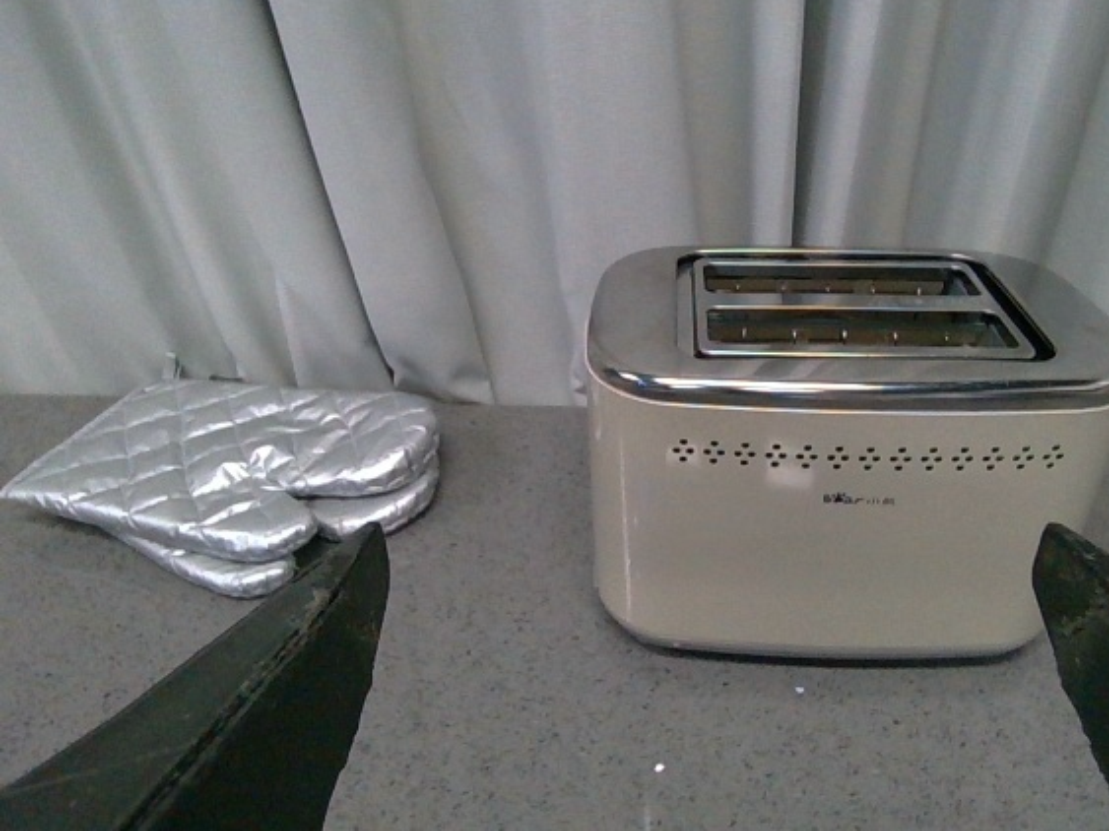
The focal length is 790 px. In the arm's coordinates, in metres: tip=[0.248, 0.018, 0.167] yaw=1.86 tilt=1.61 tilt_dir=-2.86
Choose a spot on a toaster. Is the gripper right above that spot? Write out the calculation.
Toaster: pixel (842, 438)
Going straight down, the gripper lands: below the image
Offset right in the image ≈ 0.078 m
Offset up in the image ≈ 0.201 m
Image right, in the arm's axes = (cos(yaw), sin(yaw)) = (cos(1.86), sin(1.86)) = (-0.285, 0.958)
Image up, in the arm's axes = (-sin(yaw), cos(yaw)) = (-0.958, -0.285)
Move = offset right × image right + offset up × image up = 0.078 × (-0.285, 0.958) + 0.201 × (-0.958, -0.285) = (-0.215, 0.017) m
Target = tip + move = (0.248, 0.018) + (-0.215, 0.017) = (0.033, 0.035) m
Length of the move = √((-0.215)² + 0.017²) = 0.216 m
Lined up (within 0.02 m)? 0.216 ≥ 0.02, so no
